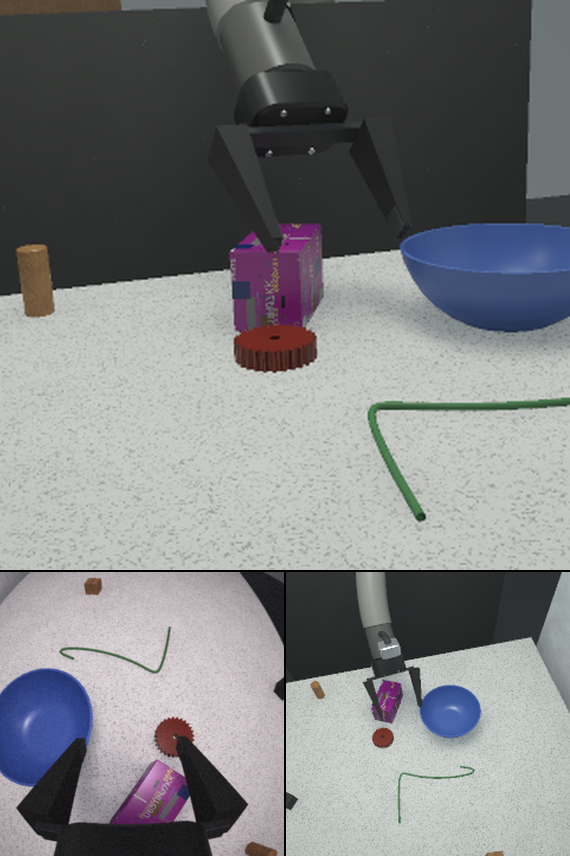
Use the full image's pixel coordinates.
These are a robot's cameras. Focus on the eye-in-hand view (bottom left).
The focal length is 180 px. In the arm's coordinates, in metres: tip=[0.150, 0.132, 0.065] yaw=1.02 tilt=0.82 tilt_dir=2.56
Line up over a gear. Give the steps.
Gear: at (167, 733)
Where the gripper would land if lowered straight down: (129, 753)
Gap right in the image ≈ 0.049 m
Gap up in the image ≈ 0.023 m
Image right, in the arm's axes = (cos(yaw), sin(yaw)) = (cos(1.02), sin(1.02)) = (0.523, 0.852)
Image up, in the arm's axes = (-sin(yaw), cos(yaw)) = (-0.852, 0.523)
Move = gap right · image right + gap up · image up = 0.049 · (0.523, 0.852) + 0.023 · (-0.852, 0.523) = (0.006, 0.054) m
Goal = tip + move = (0.150, 0.132) + (0.006, 0.054) = (0.156, 0.186) m
Length of the move = √(0.006² + 0.054²) = 0.054 m
Lined up already (within 0.02 m)? 0.054 ≥ 0.02, so no
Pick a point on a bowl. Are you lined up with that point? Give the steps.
Bowl: at (36, 723)
Where the gripper would land if lowered straight down: (129, 753)
Gap right in the image ≈ -0.134 m
Gap up in the image ≈ 0.039 m
Image right, in the arm's axes = (cos(yaw), sin(yaw)) = (cos(1.02), sin(1.02)) = (0.523, 0.852)
Image up, in the arm's axes = (-sin(yaw), cos(yaw)) = (-0.852, 0.523)
Move = gap right · image right + gap up · image up = -0.134 · (0.523, 0.852) + 0.039 · (-0.852, 0.523) = (-0.103, -0.094) m
Goal = tip + move = (0.150, 0.132) + (-0.103, -0.094) = (0.047, 0.038) m
Length of the move = √((-0.103)² + (-0.094)²) = 0.139 m
Lined up (within 0.02 m)? 0.139 ≥ 0.02, so no
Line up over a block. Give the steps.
Block: at (283, 688)
Where the gripper would land if lowered straight down: (129, 753)
Gap right in the image ≈ 0.289 m
Gap up in the image ≈ 0.094 m
Image right, in the arm's axes = (cos(yaw), sin(yaw)) = (cos(1.02), sin(1.02)) = (0.523, 0.852)
Image up, in the arm's axes = (-sin(yaw), cos(yaw)) = (-0.852, 0.523)
Move = gap right · image right + gap up · image up = 0.289 · (0.523, 0.852) + 0.094 · (-0.852, 0.523) = (0.071, 0.295) m
Goal = tip + move = (0.150, 0.132) + (0.071, 0.295) = (0.221, 0.427) m
Length of the move = √(0.071² + 0.295²) = 0.303 m
Lined up already (within 0.02 m)? 0.303 ≥ 0.02, so no
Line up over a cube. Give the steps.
Cube: at (93, 586)
Where the gripper would land if lowered straight down: (129, 753)
Gap right in the image ≈ -0.077 m
Gap up in the image ≈ 0.351 m
Image right, in the arm's axes = (cos(yaw), sin(yaw)) = (cos(1.02), sin(1.02)) = (0.523, 0.852)
Image up, in the arm's axes = (-sin(yaw), cos(yaw)) = (-0.852, 0.523)
Move = gap right · image right + gap up · image up = -0.077 · (0.523, 0.852) + 0.351 · (-0.852, 0.523) = (-0.339, 0.118) m
Goal = tip + move = (0.150, 0.132) + (-0.339, 0.118) = (-0.189, 0.250) m
Length of the move = √((-0.339)² + 0.118²) = 0.359 m
Lined up already (within 0.02 m)? 0.359 ≥ 0.02, so no
